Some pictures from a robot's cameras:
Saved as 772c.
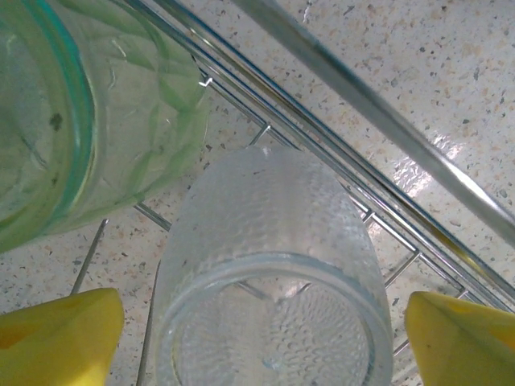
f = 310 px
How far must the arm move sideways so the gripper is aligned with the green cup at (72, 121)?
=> left: 1.3 in
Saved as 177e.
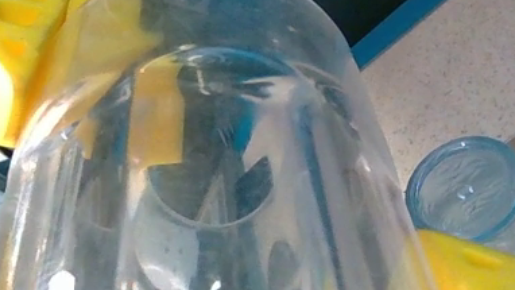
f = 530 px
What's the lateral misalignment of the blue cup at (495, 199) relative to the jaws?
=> right: 5.7 in
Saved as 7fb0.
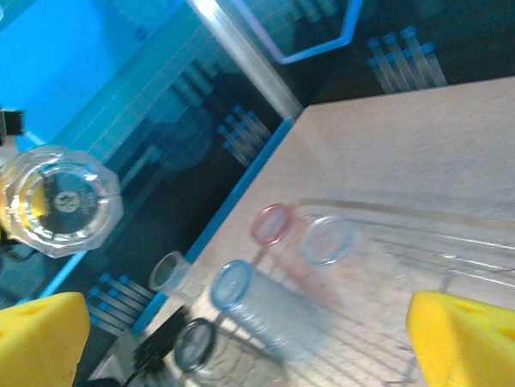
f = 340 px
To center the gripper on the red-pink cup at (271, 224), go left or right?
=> right
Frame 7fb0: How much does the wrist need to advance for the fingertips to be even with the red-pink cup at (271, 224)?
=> ~11.4 in
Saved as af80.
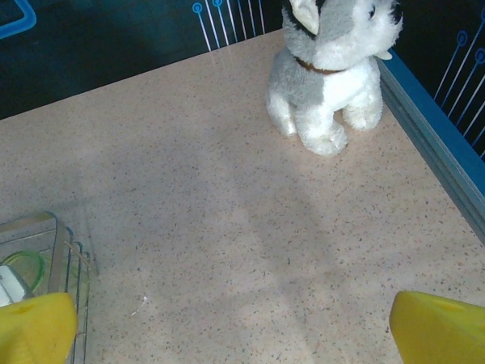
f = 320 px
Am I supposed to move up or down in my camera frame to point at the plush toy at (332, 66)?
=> up
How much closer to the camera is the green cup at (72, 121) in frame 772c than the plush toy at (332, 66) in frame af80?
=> 11.0 in
